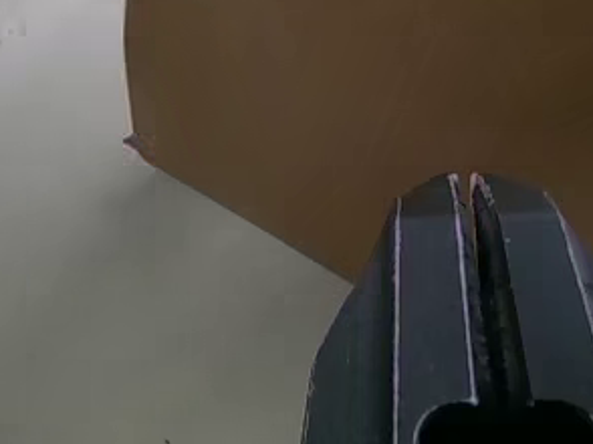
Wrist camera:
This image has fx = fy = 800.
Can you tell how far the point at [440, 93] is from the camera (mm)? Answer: About 181 mm from the camera.
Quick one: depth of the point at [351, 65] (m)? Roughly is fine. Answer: Roughly 0.20 m from the viewpoint.
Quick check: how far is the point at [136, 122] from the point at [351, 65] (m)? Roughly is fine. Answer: Roughly 0.12 m in a straight line.
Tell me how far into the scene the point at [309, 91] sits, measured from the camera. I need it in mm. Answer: 217 mm.
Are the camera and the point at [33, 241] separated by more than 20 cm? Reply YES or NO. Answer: YES.
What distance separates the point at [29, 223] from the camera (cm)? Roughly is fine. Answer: 31 cm, roughly.
